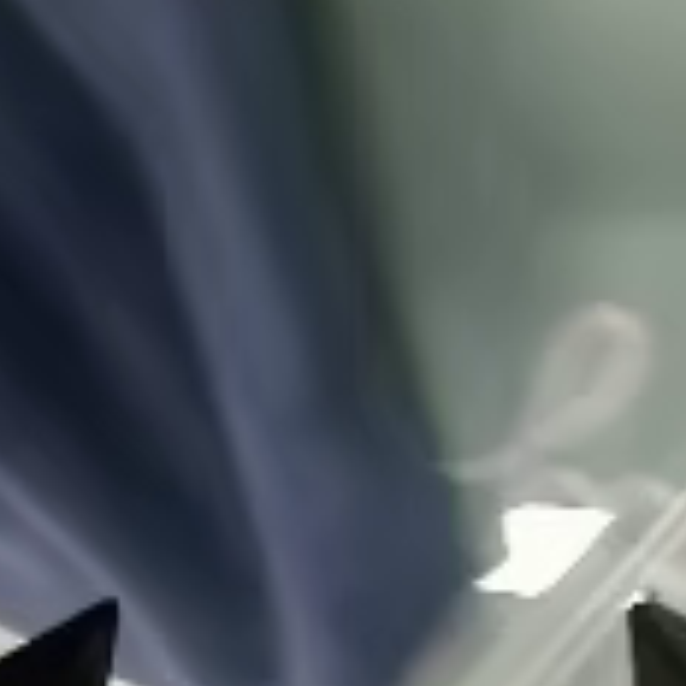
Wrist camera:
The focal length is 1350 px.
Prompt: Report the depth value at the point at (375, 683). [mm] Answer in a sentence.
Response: Measured from the camera, the point at (375, 683) is 224 mm away.

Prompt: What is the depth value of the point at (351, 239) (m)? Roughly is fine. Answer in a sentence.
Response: Looking through the camera, the point at (351, 239) is about 0.19 m away.

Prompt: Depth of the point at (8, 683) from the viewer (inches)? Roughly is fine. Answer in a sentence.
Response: Seen from the camera, the point at (8, 683) lies at a depth of 6 in.

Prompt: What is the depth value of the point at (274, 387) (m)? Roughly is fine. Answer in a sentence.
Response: The distance between the lens and the point at (274, 387) is 0.20 m.

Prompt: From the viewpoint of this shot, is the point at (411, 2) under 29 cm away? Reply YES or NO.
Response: YES

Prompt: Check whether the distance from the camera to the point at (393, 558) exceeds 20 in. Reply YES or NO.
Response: NO

